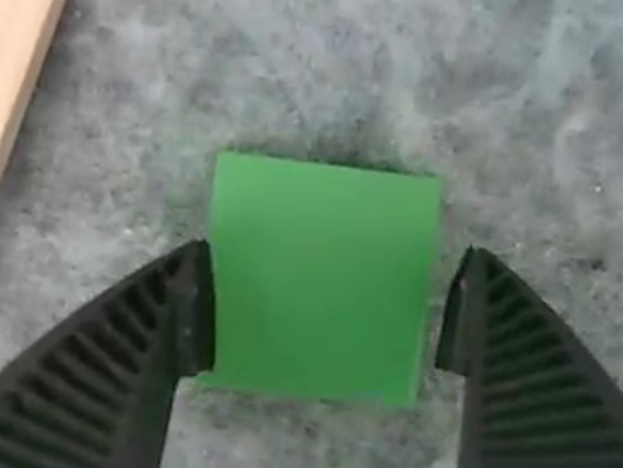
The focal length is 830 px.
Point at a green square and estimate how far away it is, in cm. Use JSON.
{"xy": [319, 277], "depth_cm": 13.2}
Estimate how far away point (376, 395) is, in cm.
13.2
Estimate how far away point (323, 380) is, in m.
0.132
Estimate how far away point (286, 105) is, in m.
0.141
